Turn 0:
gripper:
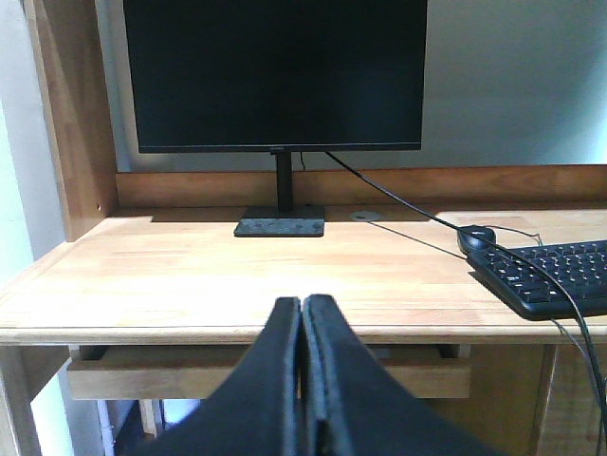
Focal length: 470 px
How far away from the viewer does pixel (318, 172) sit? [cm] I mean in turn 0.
105.2
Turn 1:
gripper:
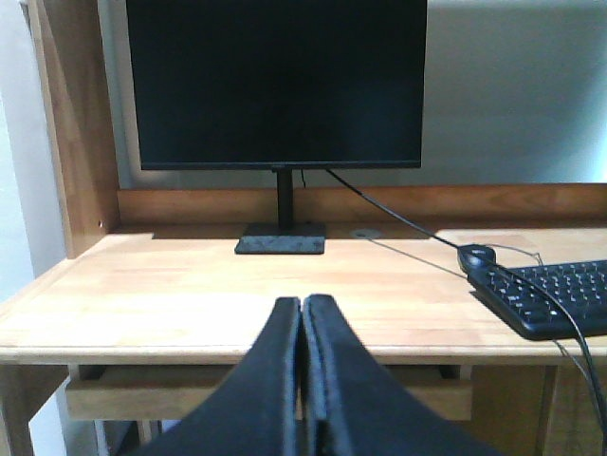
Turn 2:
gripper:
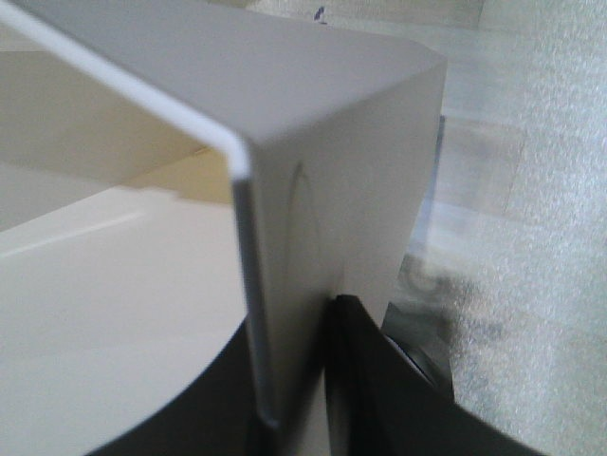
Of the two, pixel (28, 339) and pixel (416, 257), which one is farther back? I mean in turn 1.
pixel (416, 257)
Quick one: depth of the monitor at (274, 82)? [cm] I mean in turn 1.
86.1
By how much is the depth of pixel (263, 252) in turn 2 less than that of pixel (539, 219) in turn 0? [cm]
86.5
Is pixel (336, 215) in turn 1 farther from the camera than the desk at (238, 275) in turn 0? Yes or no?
Yes
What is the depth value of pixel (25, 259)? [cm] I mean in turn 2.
34.5
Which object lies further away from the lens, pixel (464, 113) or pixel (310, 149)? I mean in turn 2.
pixel (464, 113)
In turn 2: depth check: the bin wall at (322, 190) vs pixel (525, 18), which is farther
pixel (525, 18)
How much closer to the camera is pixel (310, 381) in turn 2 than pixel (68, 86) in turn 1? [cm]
74.1
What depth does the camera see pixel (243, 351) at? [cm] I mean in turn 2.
8.8
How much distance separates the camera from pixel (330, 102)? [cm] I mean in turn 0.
86.5
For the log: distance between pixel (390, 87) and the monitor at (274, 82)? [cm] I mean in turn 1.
21.0
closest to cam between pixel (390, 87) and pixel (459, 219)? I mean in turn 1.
pixel (390, 87)
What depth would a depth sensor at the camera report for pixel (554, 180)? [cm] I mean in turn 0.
104.7
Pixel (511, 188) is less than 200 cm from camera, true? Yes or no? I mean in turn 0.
Yes
